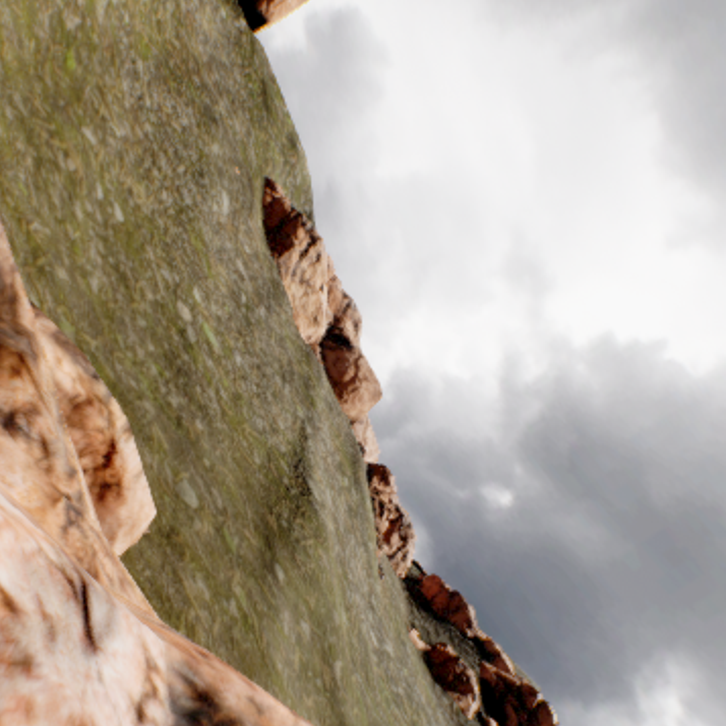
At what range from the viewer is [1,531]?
3.86 metres

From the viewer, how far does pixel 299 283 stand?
6565cm

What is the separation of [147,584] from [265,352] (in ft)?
96.5

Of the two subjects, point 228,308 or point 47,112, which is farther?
point 228,308

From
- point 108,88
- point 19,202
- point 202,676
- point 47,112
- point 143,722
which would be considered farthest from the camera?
point 108,88

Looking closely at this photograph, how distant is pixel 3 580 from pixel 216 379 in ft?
101

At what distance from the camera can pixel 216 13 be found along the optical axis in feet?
218

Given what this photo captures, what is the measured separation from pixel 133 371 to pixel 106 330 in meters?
1.81

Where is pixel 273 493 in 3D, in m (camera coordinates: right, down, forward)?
(-4.72, 6.82, 32.75)

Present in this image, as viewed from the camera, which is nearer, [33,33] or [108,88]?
[33,33]

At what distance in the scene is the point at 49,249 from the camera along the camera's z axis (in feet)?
74.5

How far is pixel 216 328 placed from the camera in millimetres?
37721

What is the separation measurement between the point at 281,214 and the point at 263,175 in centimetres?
619

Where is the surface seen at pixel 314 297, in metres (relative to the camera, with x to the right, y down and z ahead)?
(-5.24, -6.16, 66.91)

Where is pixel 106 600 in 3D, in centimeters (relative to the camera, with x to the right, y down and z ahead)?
(-225, 208, 528)

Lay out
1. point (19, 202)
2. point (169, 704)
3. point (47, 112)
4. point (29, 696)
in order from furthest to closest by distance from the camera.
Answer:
1. point (47, 112)
2. point (19, 202)
3. point (169, 704)
4. point (29, 696)

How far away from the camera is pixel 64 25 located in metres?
29.9

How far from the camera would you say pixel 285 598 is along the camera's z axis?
26.7m

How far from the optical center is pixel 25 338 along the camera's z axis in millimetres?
12554

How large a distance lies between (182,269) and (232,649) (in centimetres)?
2253

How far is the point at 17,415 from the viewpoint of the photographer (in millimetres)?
10819

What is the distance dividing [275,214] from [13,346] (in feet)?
183

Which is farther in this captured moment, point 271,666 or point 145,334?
point 145,334
